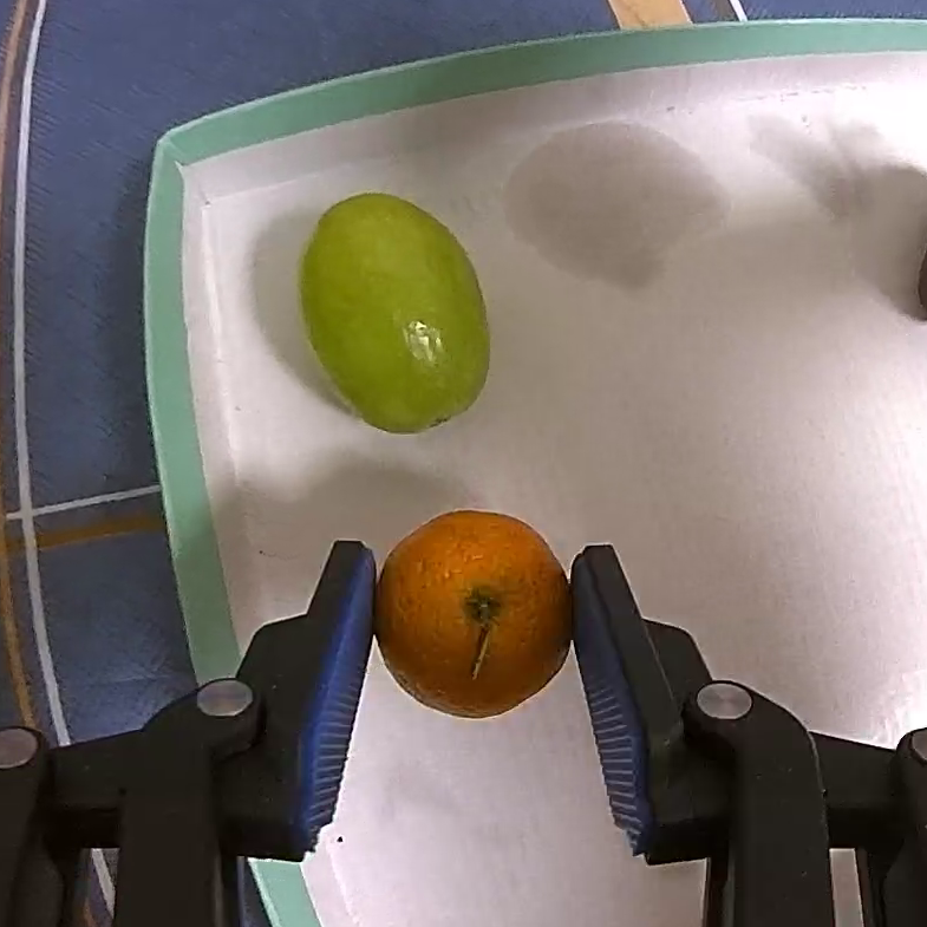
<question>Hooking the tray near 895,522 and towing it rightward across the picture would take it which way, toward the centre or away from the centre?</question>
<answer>Away from the centre.</answer>
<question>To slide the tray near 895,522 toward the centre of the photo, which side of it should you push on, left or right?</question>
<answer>Right.</answer>
